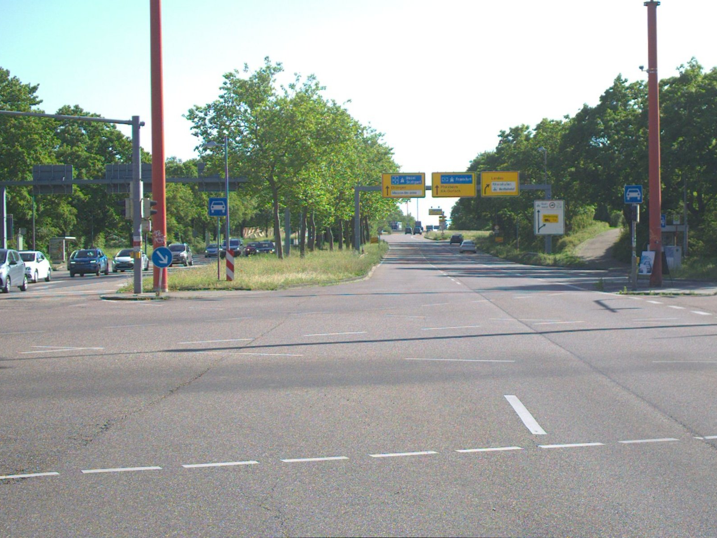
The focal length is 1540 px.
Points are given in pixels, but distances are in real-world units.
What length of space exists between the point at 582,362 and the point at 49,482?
1069cm

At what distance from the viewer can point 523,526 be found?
860 centimetres

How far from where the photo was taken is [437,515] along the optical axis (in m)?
8.97

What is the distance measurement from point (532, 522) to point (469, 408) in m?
5.70

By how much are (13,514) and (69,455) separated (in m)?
2.47

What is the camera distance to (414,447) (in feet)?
39.0

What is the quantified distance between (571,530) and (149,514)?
248cm

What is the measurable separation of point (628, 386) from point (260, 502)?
8.12 metres

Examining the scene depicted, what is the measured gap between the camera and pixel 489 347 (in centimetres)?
2251

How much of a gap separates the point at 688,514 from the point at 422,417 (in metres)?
4.96

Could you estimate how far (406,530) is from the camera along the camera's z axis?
842 cm

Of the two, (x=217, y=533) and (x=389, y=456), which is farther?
(x=389, y=456)

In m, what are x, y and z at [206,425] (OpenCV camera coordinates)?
(-1.30, 1.32, 13.11)

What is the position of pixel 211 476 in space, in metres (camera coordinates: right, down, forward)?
(-1.00, 1.40, 10.46)

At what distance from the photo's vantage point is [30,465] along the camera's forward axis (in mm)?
10937

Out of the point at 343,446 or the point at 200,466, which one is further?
the point at 343,446

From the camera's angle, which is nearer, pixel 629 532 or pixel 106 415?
pixel 629 532

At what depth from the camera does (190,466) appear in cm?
1093

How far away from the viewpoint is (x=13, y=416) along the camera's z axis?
1387 centimetres

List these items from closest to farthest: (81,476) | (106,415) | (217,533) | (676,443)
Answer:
(217,533), (81,476), (676,443), (106,415)

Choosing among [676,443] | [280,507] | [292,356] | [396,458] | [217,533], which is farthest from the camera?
[292,356]

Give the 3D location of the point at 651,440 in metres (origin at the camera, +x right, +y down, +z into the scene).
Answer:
(2.34, 1.36, 12.23)

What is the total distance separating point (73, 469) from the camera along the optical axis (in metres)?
10.8
